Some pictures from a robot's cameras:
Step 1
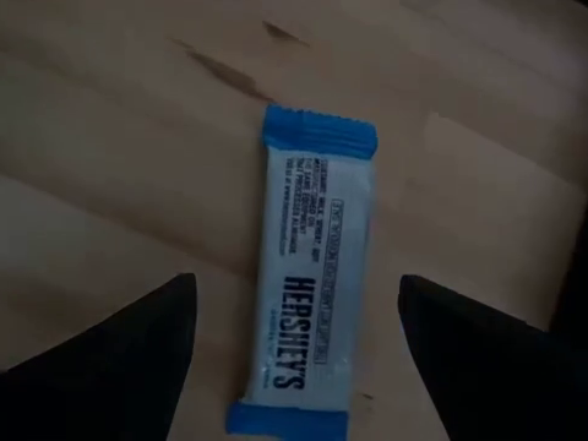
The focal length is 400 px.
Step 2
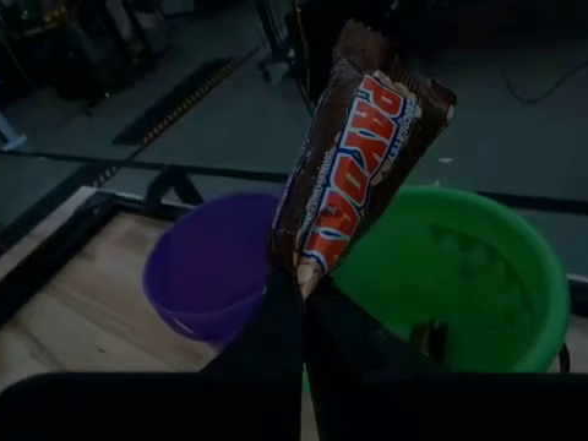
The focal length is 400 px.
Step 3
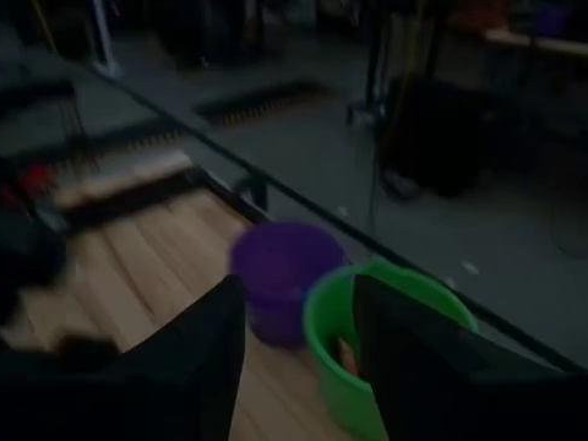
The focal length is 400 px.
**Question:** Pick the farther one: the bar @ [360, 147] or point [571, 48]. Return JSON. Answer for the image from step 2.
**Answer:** {"result": "point [571, 48]"}

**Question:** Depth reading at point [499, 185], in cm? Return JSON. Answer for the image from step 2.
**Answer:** {"result_cm": 160.7}

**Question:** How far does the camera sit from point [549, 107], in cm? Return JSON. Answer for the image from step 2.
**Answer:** {"result_cm": 186.2}

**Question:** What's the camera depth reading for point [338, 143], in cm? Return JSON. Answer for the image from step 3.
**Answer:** {"result_cm": 301.3}

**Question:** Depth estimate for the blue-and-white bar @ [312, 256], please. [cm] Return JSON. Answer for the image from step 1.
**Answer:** {"result_cm": 11.2}

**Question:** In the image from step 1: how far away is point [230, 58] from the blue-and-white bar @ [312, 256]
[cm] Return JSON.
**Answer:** {"result_cm": 6.1}

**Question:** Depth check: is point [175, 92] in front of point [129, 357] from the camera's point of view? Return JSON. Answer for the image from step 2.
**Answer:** {"result": false}

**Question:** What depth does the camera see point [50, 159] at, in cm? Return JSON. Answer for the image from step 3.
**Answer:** {"result_cm": 266.2}

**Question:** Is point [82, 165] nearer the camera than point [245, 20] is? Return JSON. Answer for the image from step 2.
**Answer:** {"result": true}

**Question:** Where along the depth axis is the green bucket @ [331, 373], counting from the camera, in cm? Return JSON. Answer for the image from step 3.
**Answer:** {"result_cm": 35.3}

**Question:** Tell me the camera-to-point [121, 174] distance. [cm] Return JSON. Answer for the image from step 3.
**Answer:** {"result_cm": 86.9}

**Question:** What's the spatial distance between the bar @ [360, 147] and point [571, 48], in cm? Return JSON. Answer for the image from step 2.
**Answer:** {"result_cm": 262.2}

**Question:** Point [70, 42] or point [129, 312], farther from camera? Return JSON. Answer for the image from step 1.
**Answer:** {"result": "point [70, 42]"}

